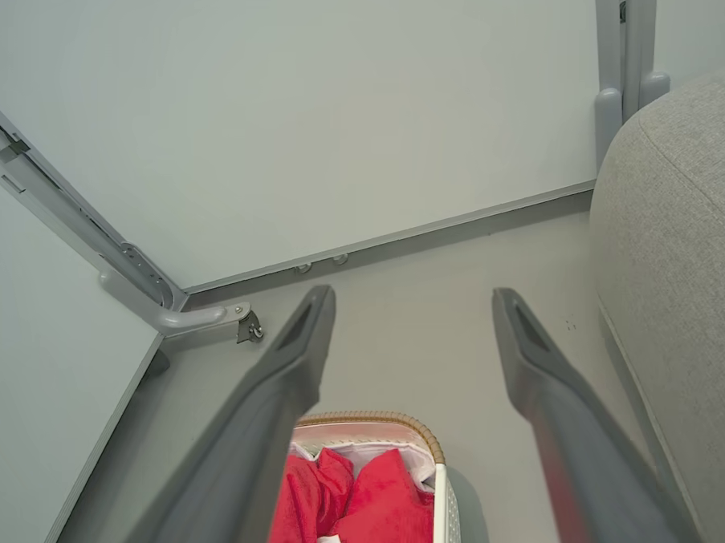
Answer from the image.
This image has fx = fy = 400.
Query: Where along the depth axis is the spot at pixel (151, 346), counting from the camera? Answer in mm. Answer in a sentence.
Result: Relative to the camera, the spot at pixel (151, 346) sits at a depth of 848 millimeters.
Query: Is the spot at pixel (356, 313) further back in the scene than the spot at pixel (411, 107)? Return a boolean.
Result: true
Query: Please compute the straight-line distance between the spot at pixel (464, 70) and the spot at pixel (151, 346). Answer in mm. Answer in a sentence.
Result: The Euclidean distance from the spot at pixel (464, 70) to the spot at pixel (151, 346) measures 789 millimeters.
Query: Let me know the depth of the spot at pixel (507, 178). Answer in mm. Answer in a sentence.
Result: The z-distance from the camera to the spot at pixel (507, 178) is 684 millimeters.
Query: Which of the spot at pixel (690, 95) and the spot at pixel (464, 70) is at the greater distance from the camera? Answer in a sentence.
Result: Of the spot at pixel (690, 95) and the spot at pixel (464, 70), the one with the larger depth is the spot at pixel (464, 70).
Query: What's the depth to the spot at pixel (186, 494)? Answer in mm. Answer in a sentence.
Result: From where the picture was taken, the spot at pixel (186, 494) is about 60 millimeters away.
